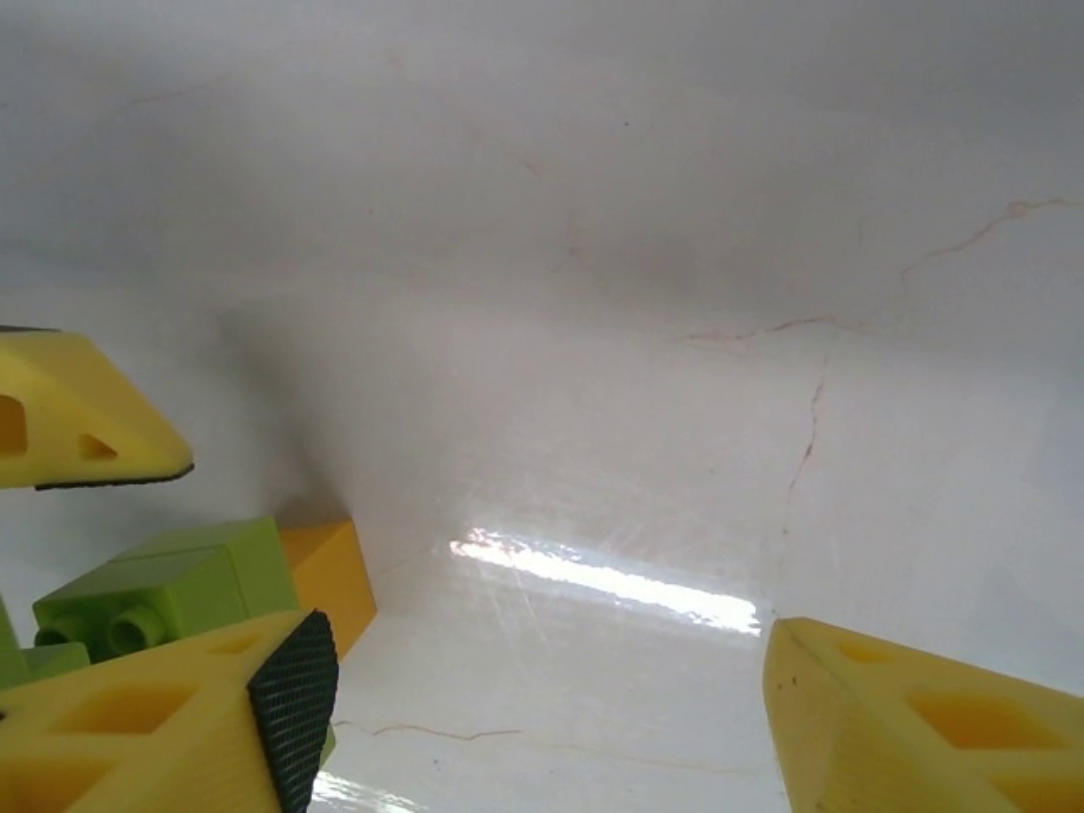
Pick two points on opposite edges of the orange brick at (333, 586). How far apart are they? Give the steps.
True span ≈ 3.7 cm
Opposite edges: (316, 526), (352, 648)
Span in the image = sqrt((352 - 316)^2 + (648 - 526)^2) = 127 px
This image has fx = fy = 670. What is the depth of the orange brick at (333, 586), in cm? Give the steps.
Distance from the camera = focal length * true span / span in the image = 670 * 3.7 / 127 = 19.5 cm
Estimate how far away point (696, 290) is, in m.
0.174
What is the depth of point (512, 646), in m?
0.202
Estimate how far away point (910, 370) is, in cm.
17.0
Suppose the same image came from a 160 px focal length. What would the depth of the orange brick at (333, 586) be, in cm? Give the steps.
Distance from the camera = focal length * true span / span in the image = 160 * 3.7 / 127 = 4.7 cm
